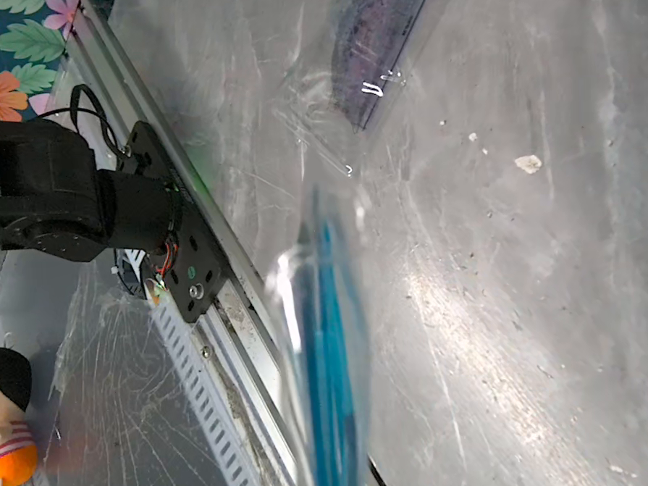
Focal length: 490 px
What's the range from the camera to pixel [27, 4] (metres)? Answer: Roughly 0.591 metres
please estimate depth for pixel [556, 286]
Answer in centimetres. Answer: Roughly 24.4 centimetres
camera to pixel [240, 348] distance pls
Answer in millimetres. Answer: Roughly 394 millimetres
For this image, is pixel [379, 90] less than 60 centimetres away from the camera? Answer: Yes
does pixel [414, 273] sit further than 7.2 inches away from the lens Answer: Yes
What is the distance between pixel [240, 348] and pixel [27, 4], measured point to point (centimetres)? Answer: Roughly 47.8 centimetres
